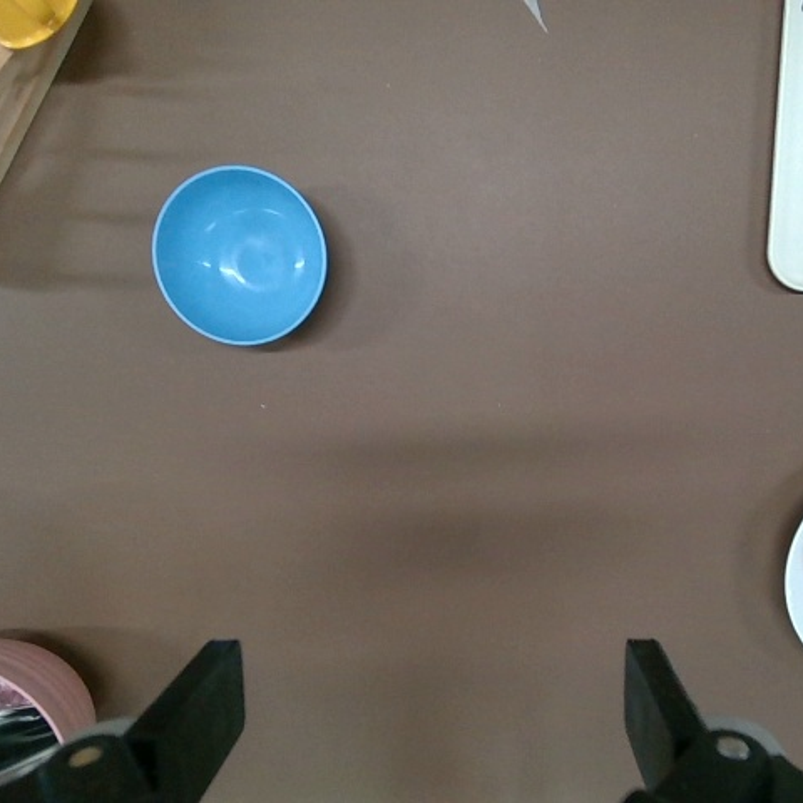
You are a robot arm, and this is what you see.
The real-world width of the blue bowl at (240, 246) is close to 13 cm.
